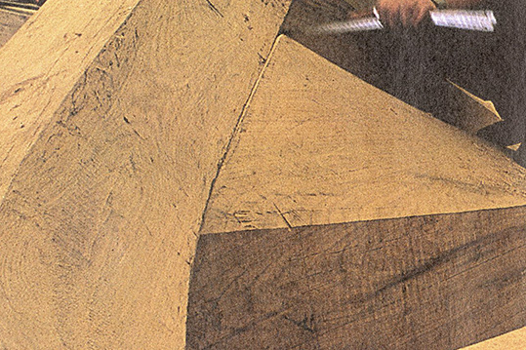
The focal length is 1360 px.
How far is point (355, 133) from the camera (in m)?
2.62
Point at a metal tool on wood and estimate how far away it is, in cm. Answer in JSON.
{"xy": [434, 16], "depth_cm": 275.1}
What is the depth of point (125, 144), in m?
2.21
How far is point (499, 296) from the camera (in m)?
2.70
